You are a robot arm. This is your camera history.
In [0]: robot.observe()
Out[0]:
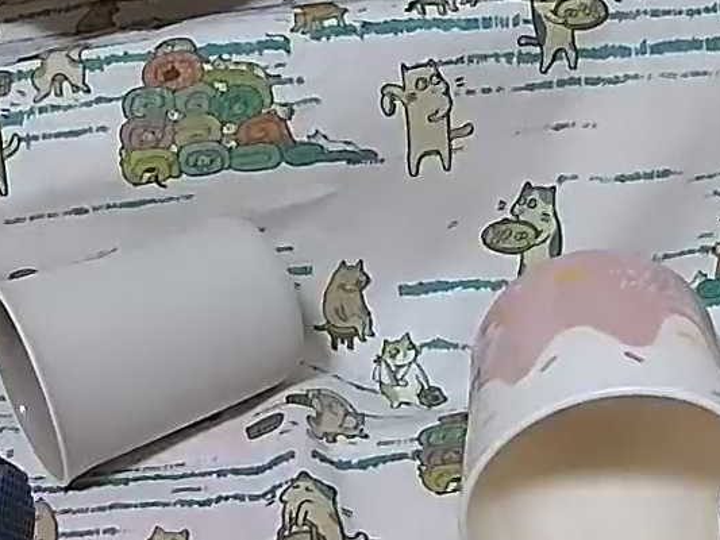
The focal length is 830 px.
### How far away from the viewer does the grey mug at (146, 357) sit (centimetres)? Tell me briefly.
Looks like 28.2 centimetres.

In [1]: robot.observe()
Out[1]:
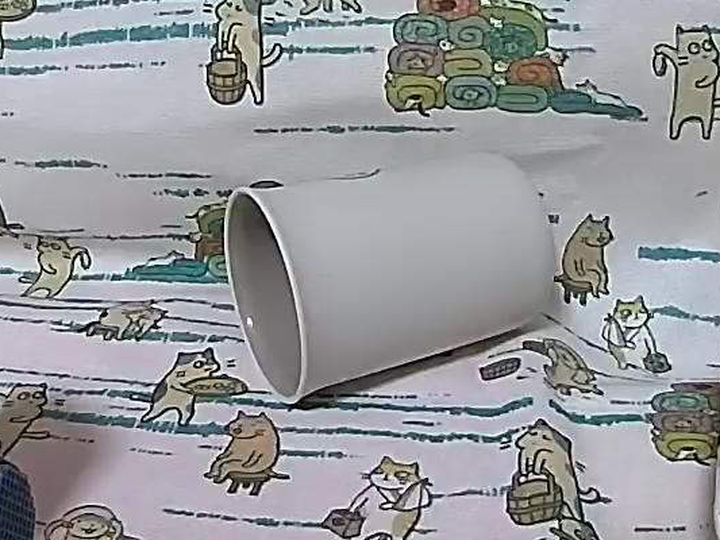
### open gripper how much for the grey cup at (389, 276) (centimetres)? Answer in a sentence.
I'd put it at 7.1 centimetres.

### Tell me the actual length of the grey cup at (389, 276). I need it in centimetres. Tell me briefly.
Somewhere around 13.2 centimetres.

